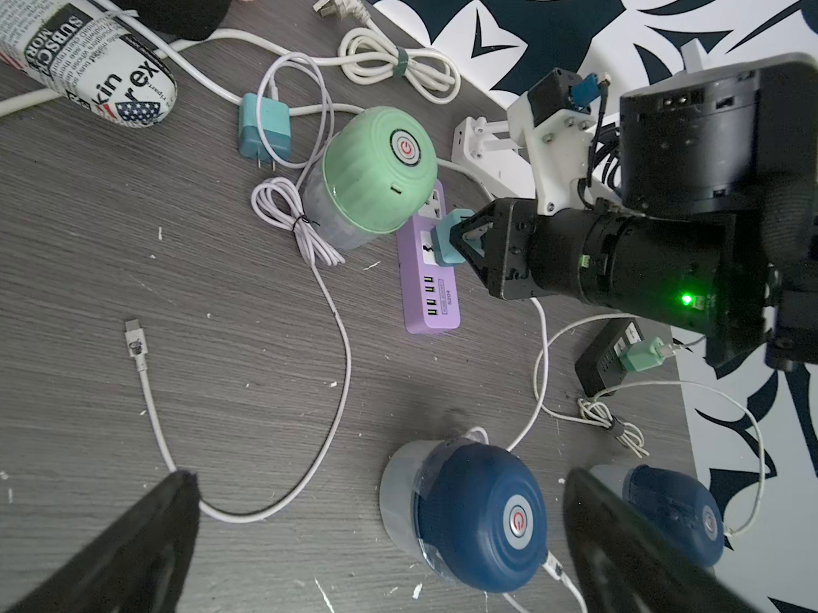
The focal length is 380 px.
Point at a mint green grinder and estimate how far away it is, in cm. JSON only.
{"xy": [374, 173], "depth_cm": 26.9}
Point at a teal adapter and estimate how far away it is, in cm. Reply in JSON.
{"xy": [273, 110], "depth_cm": 33.3}
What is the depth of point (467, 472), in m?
0.260
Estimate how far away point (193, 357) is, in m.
0.272
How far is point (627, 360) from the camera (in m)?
0.525
